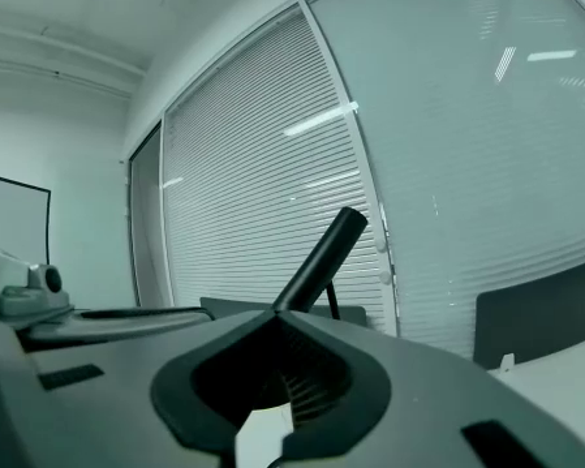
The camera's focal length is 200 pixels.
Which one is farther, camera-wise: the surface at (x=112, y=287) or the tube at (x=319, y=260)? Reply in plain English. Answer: Looks like the surface at (x=112, y=287).
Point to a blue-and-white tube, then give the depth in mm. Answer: I don't see a blue-and-white tube.
